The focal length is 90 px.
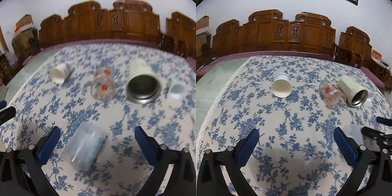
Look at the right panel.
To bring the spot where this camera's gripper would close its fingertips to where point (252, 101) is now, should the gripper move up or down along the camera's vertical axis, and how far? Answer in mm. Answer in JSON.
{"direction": "up", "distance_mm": 29}

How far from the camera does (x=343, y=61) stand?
0.904m

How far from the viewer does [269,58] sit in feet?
2.025

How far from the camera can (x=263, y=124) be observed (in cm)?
24.1

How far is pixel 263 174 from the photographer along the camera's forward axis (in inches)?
5.62

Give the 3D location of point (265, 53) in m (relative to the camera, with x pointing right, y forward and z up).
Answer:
(-0.370, 1.073, 0.585)

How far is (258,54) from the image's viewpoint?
1.028 metres

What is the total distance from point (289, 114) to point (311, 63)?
43.7 cm

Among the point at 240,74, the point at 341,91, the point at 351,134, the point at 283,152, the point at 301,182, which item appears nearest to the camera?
the point at 301,182

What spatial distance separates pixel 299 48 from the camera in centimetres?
119.8

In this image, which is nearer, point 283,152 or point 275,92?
point 283,152

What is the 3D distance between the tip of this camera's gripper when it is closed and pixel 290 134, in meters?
0.113

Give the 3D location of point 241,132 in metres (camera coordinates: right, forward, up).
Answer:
(-0.144, 0.212, -0.092)

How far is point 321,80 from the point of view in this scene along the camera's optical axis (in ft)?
1.455

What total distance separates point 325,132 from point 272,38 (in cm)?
134.6

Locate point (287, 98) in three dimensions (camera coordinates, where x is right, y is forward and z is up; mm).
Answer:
(-21, 325, -1)

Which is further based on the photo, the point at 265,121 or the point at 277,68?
the point at 277,68

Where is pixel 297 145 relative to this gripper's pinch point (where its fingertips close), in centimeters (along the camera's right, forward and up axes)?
(0.5, 7.6, -7.6)

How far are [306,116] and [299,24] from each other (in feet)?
4.372

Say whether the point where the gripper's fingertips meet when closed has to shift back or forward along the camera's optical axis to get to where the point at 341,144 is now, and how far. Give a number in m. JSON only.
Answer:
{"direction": "back", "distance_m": 0.044}

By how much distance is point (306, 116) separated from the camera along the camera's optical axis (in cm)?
27.3

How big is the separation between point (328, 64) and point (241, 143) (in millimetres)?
719

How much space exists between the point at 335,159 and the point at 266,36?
147.6cm

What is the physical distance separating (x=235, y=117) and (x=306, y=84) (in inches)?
11.94

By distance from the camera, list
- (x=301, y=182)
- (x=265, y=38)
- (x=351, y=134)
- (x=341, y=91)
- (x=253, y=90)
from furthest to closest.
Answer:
(x=265, y=38) → (x=341, y=91) → (x=253, y=90) → (x=351, y=134) → (x=301, y=182)

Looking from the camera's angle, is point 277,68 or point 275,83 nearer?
point 275,83

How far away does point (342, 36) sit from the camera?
3.517 ft
